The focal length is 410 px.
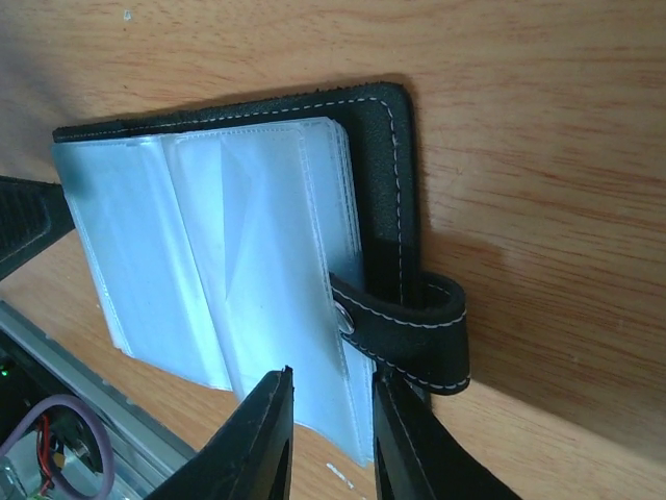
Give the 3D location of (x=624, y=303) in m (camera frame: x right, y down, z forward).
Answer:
(0.053, 0.010, 0.073)

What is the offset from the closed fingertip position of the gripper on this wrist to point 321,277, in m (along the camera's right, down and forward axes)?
(-0.003, -0.027, 0.002)

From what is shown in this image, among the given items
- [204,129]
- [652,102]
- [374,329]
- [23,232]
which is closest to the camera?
[652,102]

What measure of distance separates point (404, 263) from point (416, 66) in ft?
0.130

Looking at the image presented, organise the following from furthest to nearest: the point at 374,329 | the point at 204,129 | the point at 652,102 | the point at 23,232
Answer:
the point at 23,232, the point at 204,129, the point at 374,329, the point at 652,102

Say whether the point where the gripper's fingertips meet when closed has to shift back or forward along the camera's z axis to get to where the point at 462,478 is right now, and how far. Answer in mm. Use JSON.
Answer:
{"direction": "back", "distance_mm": 42}

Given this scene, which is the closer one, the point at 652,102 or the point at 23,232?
the point at 652,102

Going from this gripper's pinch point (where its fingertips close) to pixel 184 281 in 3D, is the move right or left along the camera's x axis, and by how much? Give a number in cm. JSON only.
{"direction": "left", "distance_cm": 5.1}

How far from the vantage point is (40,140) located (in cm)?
18.1

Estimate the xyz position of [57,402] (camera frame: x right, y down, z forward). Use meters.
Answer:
(-0.199, 0.114, 0.296)

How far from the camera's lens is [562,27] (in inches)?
2.49

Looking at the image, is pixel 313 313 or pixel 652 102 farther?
pixel 313 313

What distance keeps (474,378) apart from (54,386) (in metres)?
0.330

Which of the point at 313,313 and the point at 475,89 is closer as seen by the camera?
the point at 475,89

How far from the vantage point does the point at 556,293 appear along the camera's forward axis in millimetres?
79

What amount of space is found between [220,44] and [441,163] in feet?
0.211

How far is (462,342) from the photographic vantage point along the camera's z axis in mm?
79

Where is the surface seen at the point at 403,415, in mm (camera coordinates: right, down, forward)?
(13, 29, 70)

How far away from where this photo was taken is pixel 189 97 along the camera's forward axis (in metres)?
0.117

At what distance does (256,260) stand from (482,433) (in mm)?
73

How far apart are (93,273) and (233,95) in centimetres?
11.1

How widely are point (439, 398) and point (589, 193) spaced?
63 millimetres

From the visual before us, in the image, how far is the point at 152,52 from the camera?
4.65 inches

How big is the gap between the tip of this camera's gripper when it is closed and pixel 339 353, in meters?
0.011

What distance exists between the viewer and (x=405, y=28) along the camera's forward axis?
0.251 feet

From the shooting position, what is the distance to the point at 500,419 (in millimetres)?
98

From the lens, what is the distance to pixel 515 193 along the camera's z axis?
3.01 inches
